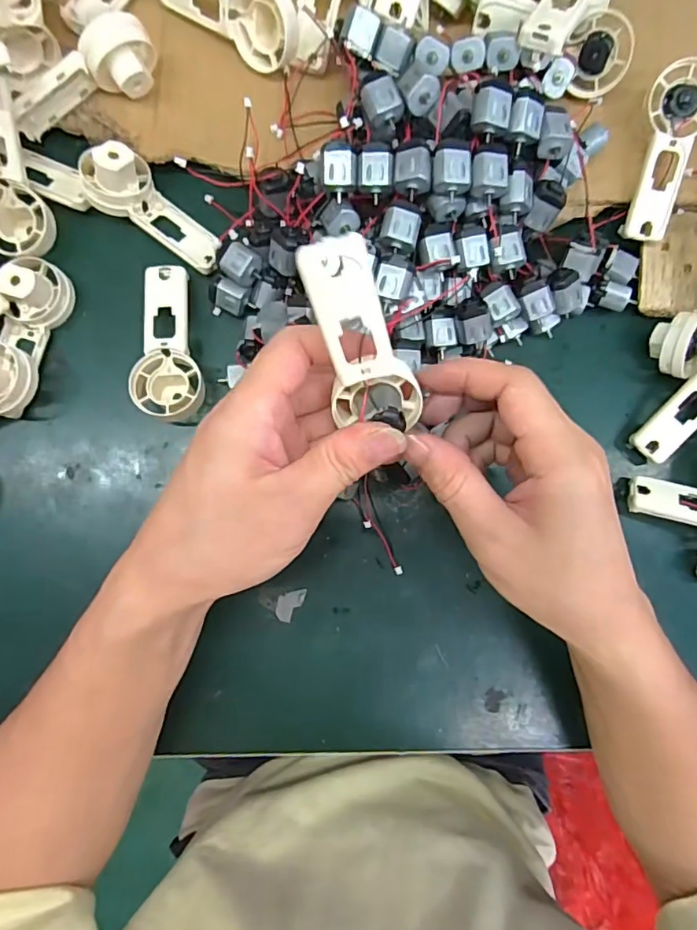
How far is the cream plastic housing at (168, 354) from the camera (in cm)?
31.3
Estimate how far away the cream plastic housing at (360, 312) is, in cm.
21.0
